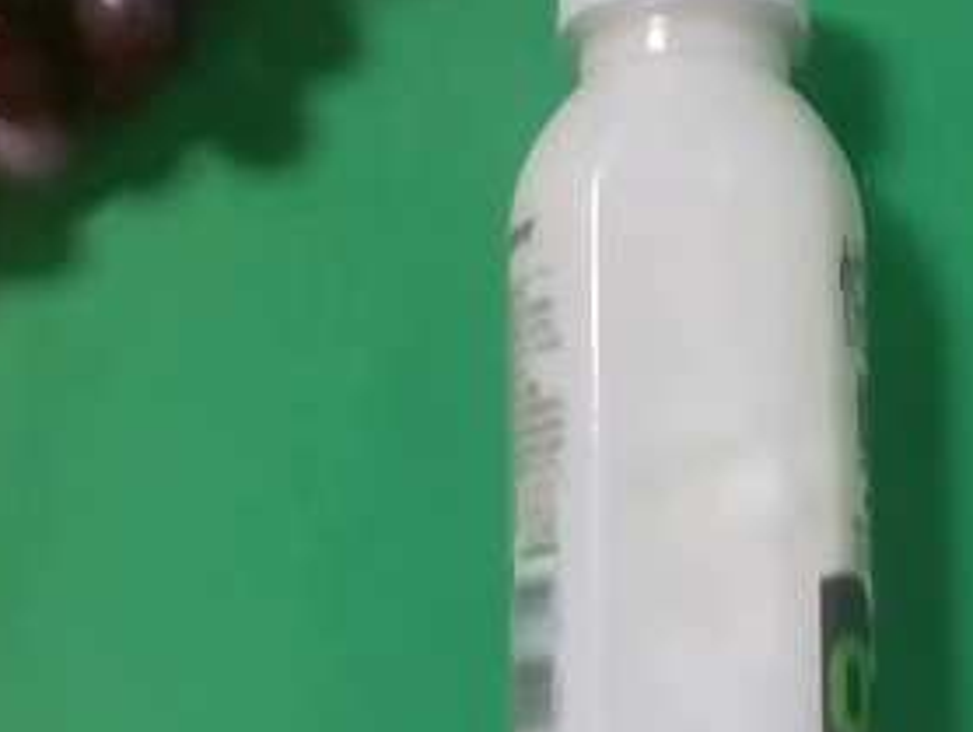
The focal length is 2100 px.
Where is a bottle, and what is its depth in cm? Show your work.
Pixel: (694, 660)
Edge pixels: (511, 383), (865, 375)
Size in the image = √((865 − 511)² + (383 − 375)²) = 354 px
True size ≈ 5.4 cm
Distance = focal length × true size / size in the image = 2100 × 5.4 / 354 = 32.0 cm
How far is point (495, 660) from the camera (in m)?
0.35
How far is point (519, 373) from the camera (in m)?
0.33
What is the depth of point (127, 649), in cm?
35.4
